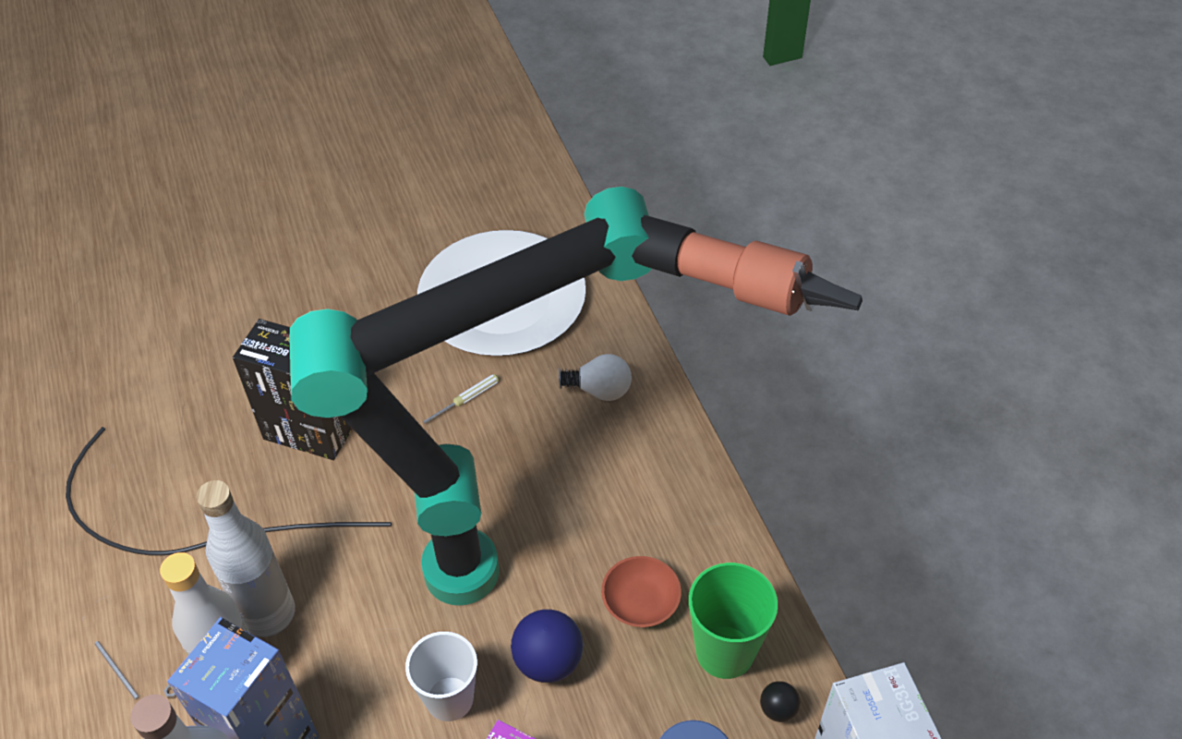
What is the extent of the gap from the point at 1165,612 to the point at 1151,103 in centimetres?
149.8

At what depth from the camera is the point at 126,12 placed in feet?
6.572

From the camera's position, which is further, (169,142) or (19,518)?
(169,142)

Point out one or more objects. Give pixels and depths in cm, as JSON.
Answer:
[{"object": "cup", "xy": [443, 674], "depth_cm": 126.8}, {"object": "bulb", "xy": [599, 377], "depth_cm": 146.0}]

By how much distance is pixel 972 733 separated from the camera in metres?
2.153

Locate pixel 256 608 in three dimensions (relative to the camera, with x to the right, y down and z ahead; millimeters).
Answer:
(-341, 243, 1261)

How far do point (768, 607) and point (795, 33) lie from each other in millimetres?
2339

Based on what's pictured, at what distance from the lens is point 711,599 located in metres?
1.264

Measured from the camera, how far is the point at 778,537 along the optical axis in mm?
2404

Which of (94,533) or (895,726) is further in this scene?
(94,533)

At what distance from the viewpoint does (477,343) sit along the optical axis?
1541mm

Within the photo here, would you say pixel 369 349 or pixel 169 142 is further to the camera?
pixel 169 142

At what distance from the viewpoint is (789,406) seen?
260.0cm

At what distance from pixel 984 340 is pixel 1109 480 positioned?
40.8 cm

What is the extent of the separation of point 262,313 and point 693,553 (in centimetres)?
64.4

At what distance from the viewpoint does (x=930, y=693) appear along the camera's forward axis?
7.219 ft

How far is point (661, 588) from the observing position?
1333mm

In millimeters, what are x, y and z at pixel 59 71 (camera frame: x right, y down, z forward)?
(-820, -459, 1910)
